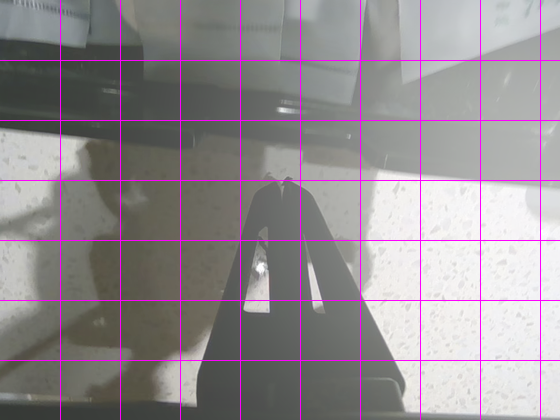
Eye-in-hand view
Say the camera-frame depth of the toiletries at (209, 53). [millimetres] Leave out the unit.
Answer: 106
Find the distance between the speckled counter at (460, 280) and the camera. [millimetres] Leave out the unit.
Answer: 185
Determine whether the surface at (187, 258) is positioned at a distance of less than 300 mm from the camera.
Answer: Yes.
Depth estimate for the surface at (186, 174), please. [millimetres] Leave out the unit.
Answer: 150
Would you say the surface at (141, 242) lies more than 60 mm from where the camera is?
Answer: Yes.
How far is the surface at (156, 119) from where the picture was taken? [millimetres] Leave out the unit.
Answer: 93
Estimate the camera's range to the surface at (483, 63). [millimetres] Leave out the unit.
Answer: 120
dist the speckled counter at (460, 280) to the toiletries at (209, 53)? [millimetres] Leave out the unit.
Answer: 153
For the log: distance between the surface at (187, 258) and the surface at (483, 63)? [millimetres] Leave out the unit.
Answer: 132
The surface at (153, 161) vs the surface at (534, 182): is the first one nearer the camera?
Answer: No.
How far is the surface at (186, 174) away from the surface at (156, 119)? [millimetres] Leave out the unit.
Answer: 58
